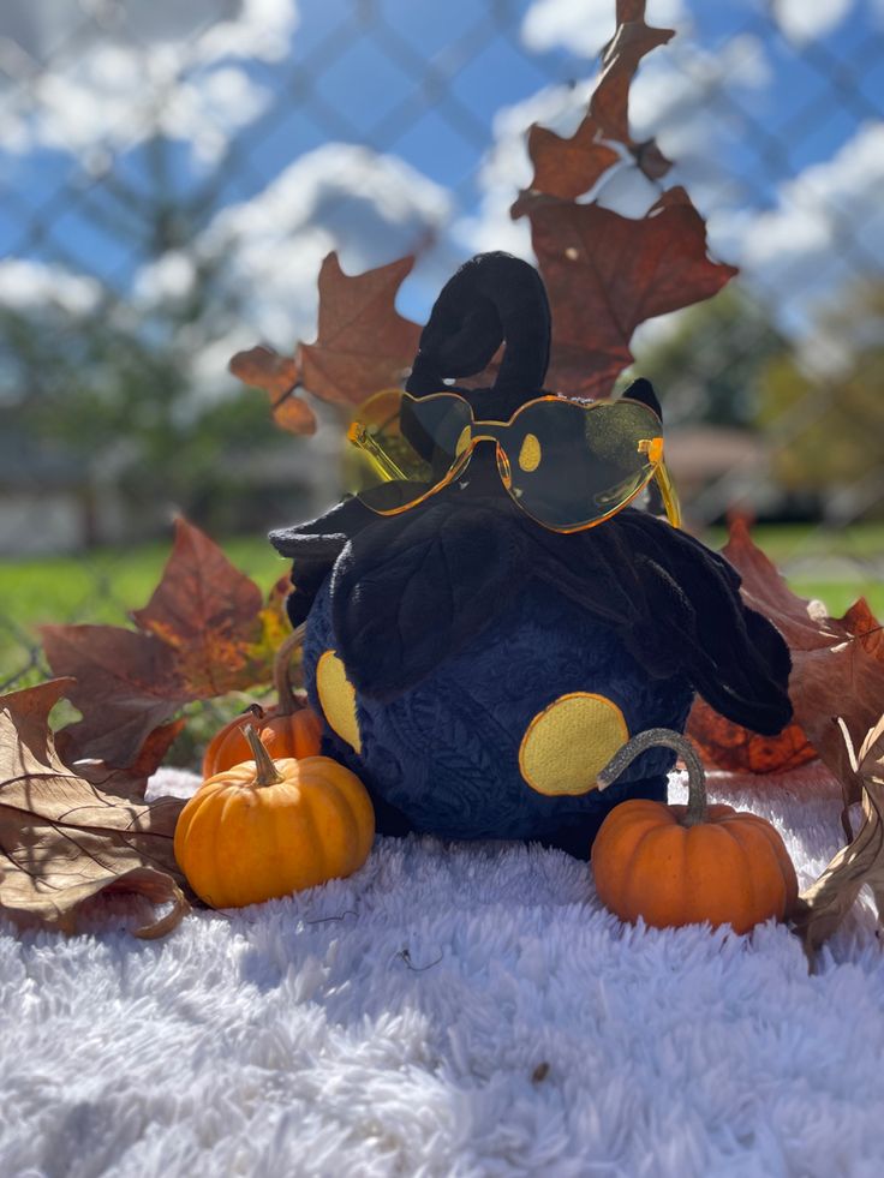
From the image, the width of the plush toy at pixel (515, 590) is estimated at 0.251 metres.
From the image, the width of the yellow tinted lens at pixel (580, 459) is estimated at 0.066 metres.
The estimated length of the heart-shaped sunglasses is 0.135 metres.
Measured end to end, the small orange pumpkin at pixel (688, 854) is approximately 0.092 metres.
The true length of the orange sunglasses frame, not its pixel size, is 0.150 metres.
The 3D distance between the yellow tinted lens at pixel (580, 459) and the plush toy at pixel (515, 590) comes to 0.064 metres.
